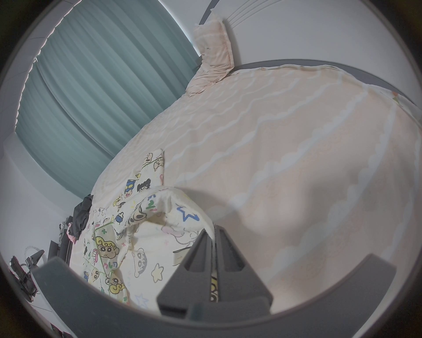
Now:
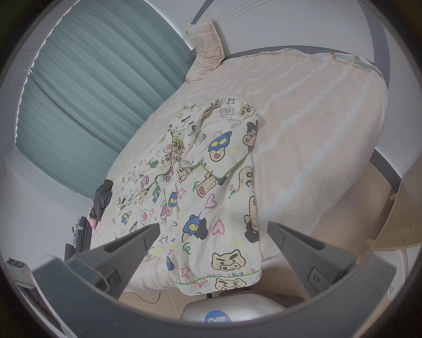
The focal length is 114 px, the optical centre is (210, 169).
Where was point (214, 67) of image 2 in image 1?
[220, 78]
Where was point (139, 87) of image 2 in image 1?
[138, 92]
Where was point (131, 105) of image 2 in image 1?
[128, 111]
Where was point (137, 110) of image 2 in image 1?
[134, 117]
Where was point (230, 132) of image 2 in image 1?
out of view
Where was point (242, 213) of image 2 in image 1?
out of view
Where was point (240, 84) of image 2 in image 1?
[251, 120]
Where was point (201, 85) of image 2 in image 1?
[197, 103]
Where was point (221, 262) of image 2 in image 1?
out of view
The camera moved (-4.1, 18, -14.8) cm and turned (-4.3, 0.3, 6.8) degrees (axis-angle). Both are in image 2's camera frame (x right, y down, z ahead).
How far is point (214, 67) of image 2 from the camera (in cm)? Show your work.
Same point in image 1: (220, 78)
Lens distortion: too large to triangulate
Estimated depth ≈ 68.0 cm
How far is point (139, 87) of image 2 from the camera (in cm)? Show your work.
Same point in image 1: (138, 92)
Lens distortion: too large to triangulate
Estimated depth ≈ 108.9 cm
